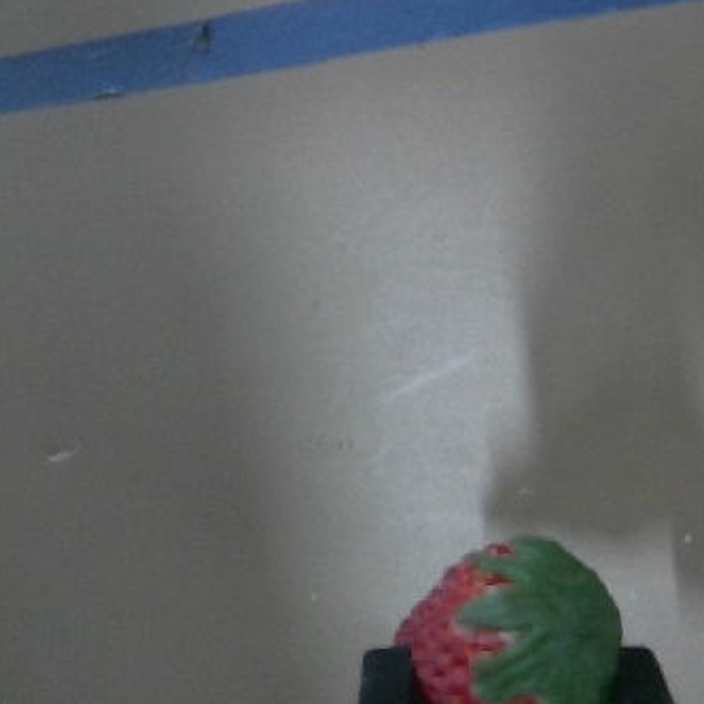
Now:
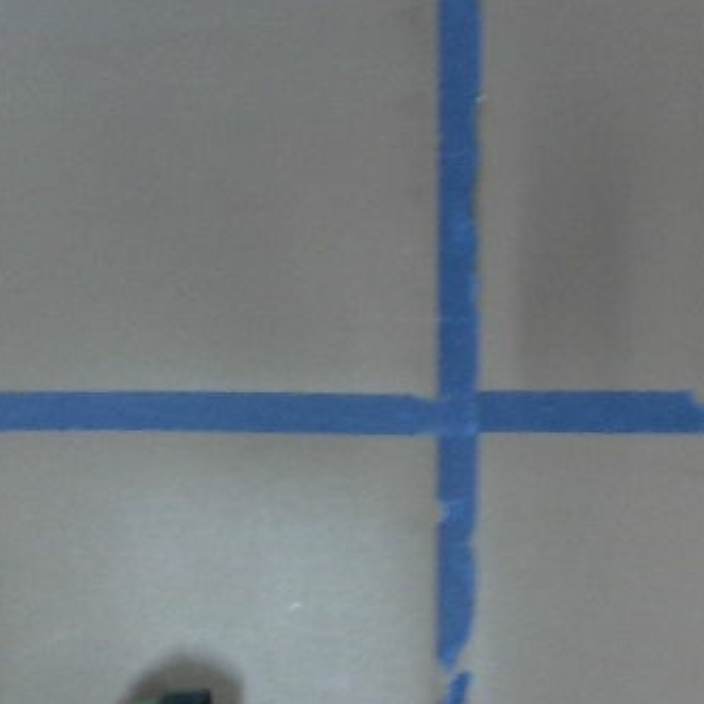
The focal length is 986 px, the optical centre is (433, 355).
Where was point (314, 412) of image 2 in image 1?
out of view
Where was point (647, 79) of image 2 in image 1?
out of view
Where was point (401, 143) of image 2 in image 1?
out of view
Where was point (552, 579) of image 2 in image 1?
out of view
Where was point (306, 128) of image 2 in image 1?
out of view
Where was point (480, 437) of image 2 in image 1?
out of view
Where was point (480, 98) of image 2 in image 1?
out of view
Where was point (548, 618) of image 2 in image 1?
out of view
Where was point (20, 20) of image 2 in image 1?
out of view
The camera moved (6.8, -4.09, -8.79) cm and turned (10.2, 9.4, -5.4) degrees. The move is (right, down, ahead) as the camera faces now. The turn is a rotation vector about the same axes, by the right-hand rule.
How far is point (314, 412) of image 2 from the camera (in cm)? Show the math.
Same point in image 1: out of view, so can't triangulate
Estimated depth ≈ 23.7 cm
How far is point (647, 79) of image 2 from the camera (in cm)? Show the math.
Same point in image 1: out of view, so can't triangulate
Estimated depth ≈ 21.6 cm
